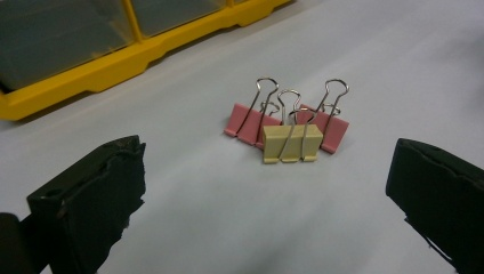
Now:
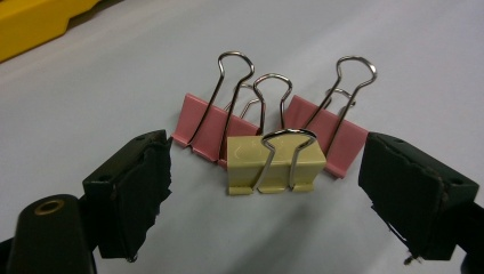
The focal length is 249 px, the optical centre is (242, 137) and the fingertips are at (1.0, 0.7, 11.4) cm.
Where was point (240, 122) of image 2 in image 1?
[269, 118]
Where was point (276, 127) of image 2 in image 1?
[292, 121]
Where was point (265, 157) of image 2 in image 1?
[287, 132]
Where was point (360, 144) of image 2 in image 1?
[343, 130]
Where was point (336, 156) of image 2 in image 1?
[329, 140]
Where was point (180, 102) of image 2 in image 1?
[230, 109]
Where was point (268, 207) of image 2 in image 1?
[289, 171]
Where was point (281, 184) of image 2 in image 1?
[296, 157]
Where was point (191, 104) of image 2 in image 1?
[238, 109]
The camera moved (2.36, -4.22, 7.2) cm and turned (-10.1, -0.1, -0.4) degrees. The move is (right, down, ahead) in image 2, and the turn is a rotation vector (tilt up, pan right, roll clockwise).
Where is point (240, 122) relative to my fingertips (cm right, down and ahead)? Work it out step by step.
Match in image 1: (269, 118)
Lens distortion: small
Corrected for the turn = (269, 118) rotated by (10.1, 0.1, 0.4) degrees = (271, 73)
Disparity in y = 73 − 122 = -49 px
Pixels from centre = 73 − 137 = -64 px
Depth = (focal length × move down − pixels from centre × move ahead) / disparity = (249 × (-4.22) − (-64) × 7.2) / (-49) = (-1050.78 − (-460.8)) / (-49) = -589.98 / (-49) = 12.0 cm
Right of the camera = (x − centre x) × depth / focal length = (240 − 242) × 12.0 / 249 = -0.1 cm
Down from the camera = (y − centre y) × depth / focal length = (122 − 137) × 12.0 / 249 = -0.7 cm
Offset = (right, down, depth) − fingertips = (-0.1, -0.7, 12.0) − (1.0, 0.7, 11.4) = (-1.1, -1.4, 0.6) cm
Would closing now pinch that exact spot? maybe
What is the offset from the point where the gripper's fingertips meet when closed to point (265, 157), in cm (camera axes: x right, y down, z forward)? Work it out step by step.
Match in image 1: (287, 132)
Lens distortion: small
Corrected for the turn = (287, 132) rotated by (10.1, 0.1, 0.4) degrees = (289, 88)
Disparity in y = 88 − 157 = -69 px
Pixels from centre = 88 − 137 = -49 px
Depth = (focal length × move down − pixels from centre × move ahead) / disparity = (249 × (-4.22) − (-49) × 7.2) / (-69) = (-1050.78 − (-352.8)) / (-69) = -697.98 / (-69) = 10.1 cm
Right of the camera = (x − centre x) × depth / focal length = (265 − 242) × 10.1 / 249 = 0.9 cm
Down from the camera = (y − centre y) × depth / focal length = (157 − 137) × 10.1 / 249 = 0.8 cm
Offset = (right, down, depth) − fingertips = (0.9, 0.8, 10.1) − (1.0, 0.7, 11.4) = (-0.1, 0.1, -1.3) cm
Would closing now pinch that exact spot? yes
